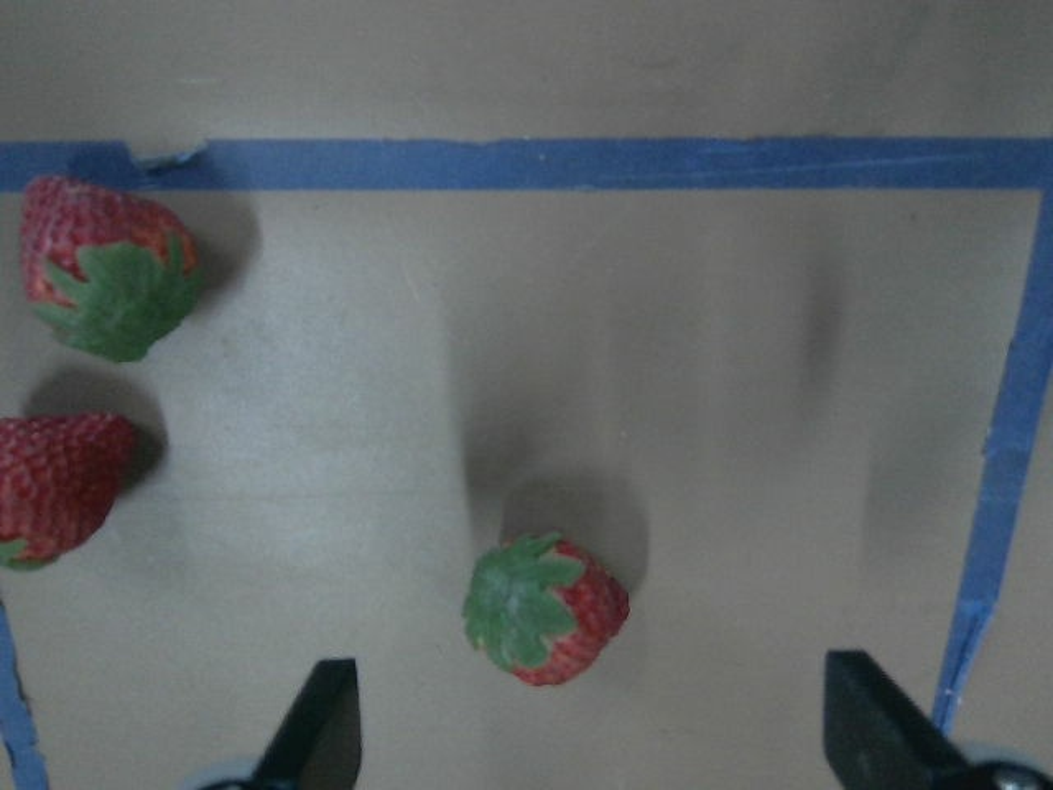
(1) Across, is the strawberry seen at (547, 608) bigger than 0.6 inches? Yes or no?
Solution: yes
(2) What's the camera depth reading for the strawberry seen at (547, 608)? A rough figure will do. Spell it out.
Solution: six inches
